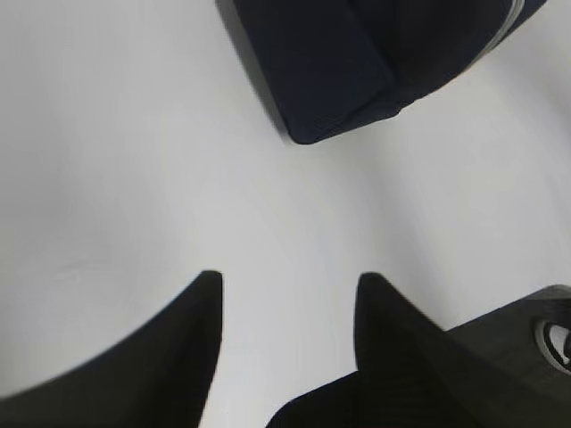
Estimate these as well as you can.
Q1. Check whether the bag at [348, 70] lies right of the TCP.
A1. Yep

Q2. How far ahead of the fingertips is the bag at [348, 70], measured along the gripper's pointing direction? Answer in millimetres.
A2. About 269 millimetres along the axis.

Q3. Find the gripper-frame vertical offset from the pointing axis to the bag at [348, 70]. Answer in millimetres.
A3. It's 42 millimetres up.

